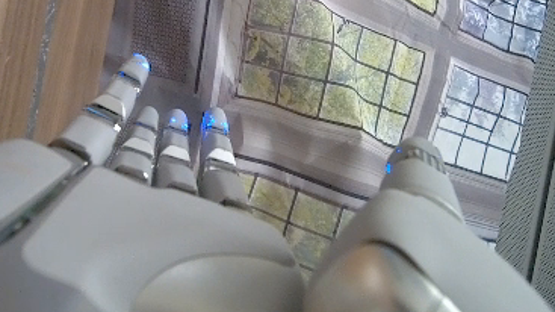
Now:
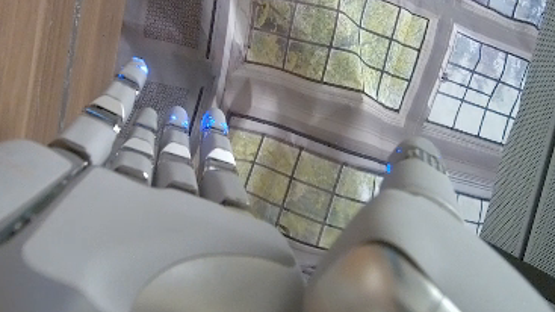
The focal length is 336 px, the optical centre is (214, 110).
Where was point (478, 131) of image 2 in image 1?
[481, 167]
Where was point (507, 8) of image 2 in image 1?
[502, 41]
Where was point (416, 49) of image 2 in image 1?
[414, 83]
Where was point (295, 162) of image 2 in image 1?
[291, 205]
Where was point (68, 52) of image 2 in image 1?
[33, 90]
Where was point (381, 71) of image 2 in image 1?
[379, 106]
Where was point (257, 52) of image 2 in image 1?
[249, 86]
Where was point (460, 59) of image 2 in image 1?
[459, 93]
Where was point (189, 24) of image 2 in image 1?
[176, 57]
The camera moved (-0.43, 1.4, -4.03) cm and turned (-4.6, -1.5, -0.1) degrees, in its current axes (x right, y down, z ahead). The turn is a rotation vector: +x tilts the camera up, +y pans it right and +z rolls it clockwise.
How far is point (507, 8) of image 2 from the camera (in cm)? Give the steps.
Match in image 1: (502, 41)
Lens distortion: small, but non-square pixels can throw off triangulation
Depth ≈ 67.5 cm
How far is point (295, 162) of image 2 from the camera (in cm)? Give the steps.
Match in image 1: (291, 205)
Lens distortion: small, but non-square pixels can throw off triangulation
Depth ≈ 60.1 cm
